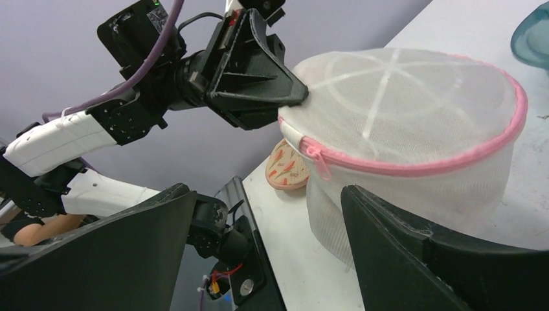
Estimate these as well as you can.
(1) Distance of point (296, 219) from the lens? In cm, please. A rough figure will do. Return JSON.
Solution: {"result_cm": 52}
(2) Distance of point (369, 184) from the lens? In cm, please. A rough figure will do. Return JSON.
Solution: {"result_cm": 17}
(3) Distance of point (246, 114) from the lens? In cm, please. A rough figure will do. Return JSON.
Solution: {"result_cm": 25}
